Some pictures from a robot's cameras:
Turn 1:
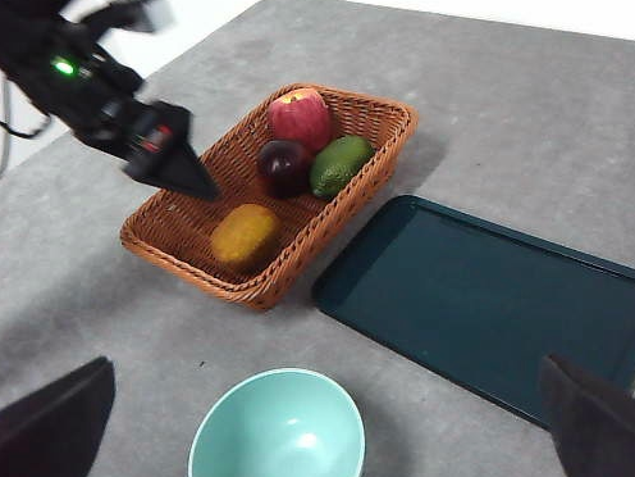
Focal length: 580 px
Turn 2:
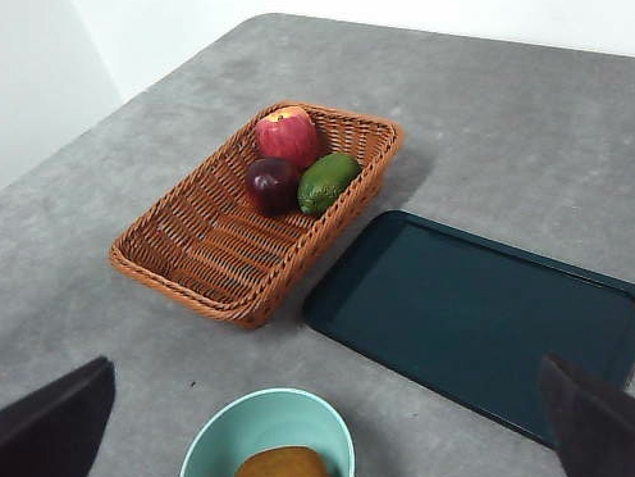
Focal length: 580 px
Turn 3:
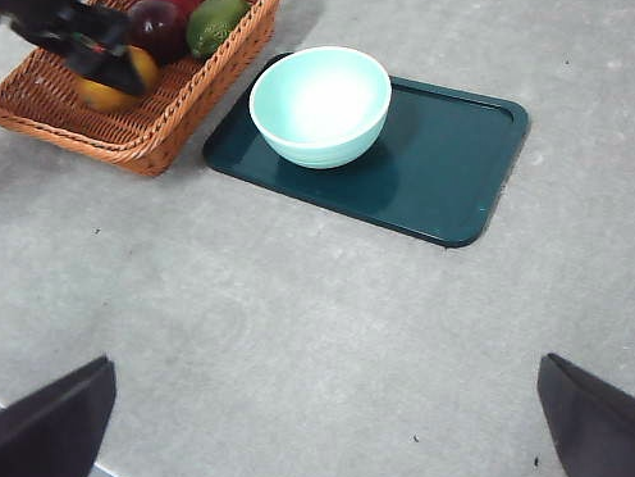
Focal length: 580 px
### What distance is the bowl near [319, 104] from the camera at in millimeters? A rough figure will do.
About 526 millimeters from the camera.

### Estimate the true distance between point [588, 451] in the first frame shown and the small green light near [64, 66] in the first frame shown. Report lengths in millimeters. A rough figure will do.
Around 403 millimeters.

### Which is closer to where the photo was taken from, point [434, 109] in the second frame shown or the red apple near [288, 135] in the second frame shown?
The red apple near [288, 135] in the second frame shown is nearer the lens.

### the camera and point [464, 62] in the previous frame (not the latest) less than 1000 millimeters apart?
Yes.

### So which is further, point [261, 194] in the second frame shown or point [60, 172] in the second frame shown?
My answer is point [60, 172] in the second frame shown.

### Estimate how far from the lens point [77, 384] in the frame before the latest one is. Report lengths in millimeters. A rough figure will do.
Looks like 109 millimeters.

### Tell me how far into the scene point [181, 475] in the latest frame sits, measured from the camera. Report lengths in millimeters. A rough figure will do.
381 millimeters.

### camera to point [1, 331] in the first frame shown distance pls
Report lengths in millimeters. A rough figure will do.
It's 593 millimeters away.

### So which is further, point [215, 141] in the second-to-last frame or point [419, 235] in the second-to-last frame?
That would be point [215, 141] in the second-to-last frame.

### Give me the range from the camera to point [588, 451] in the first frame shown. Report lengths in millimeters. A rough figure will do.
I'd say 102 millimeters.

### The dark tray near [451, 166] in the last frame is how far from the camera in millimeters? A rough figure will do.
Looks like 491 millimeters.

